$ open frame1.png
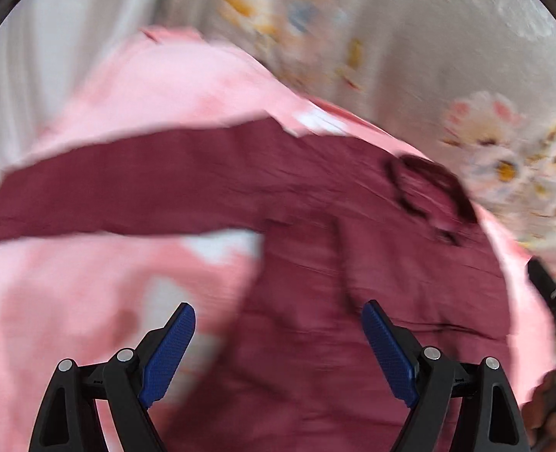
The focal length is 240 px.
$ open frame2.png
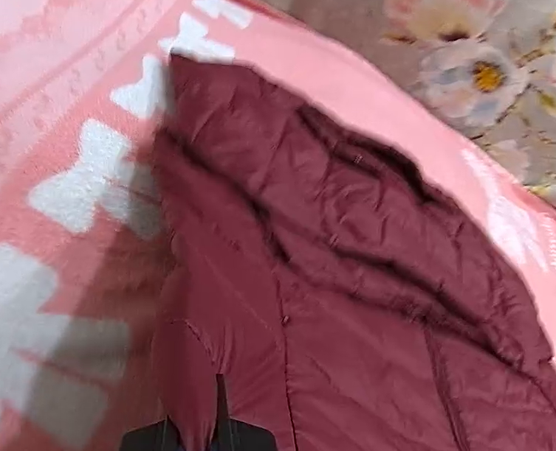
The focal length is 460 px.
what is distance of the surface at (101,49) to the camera 41.6 cm
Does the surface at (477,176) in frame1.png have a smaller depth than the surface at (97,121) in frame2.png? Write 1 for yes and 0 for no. 0
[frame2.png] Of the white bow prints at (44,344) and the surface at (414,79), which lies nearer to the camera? the white bow prints at (44,344)
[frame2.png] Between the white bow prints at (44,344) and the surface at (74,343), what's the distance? 1.6 cm
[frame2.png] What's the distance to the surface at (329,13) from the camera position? 73.0 cm
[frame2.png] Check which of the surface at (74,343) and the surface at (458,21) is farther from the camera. the surface at (458,21)
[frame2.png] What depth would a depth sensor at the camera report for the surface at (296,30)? 73.4 cm
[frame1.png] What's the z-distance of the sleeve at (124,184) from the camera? 21.5 cm
